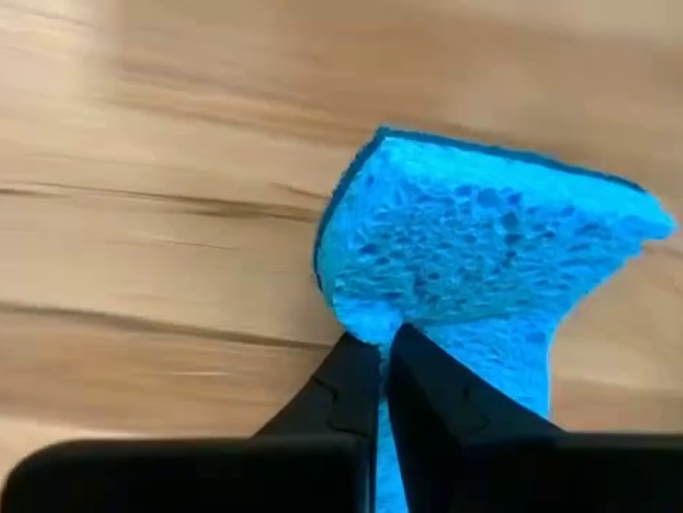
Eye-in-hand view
(1) please estimate depth for the blue wavy-edged sponge seen at <477, 257>
a: 19.1 cm
b: 9.6 cm
c: 38.1 cm
Solution: b
(2) What depth does the camera see pixel <579, 264> at?
a: 17.4 cm
b: 52.5 cm
c: 30.2 cm
d: 10.0 cm
Solution: d
(3) Need the farther of pixel <20, 153> and pixel <662, 441> from the camera.
a: pixel <662, 441>
b: pixel <20, 153>
Solution: b
(4) how far away is pixel <662, 441> from the blue wavy-edged sponge seen at <477, 257>
a: 8.9 cm
b: 6.2 cm
Solution: b
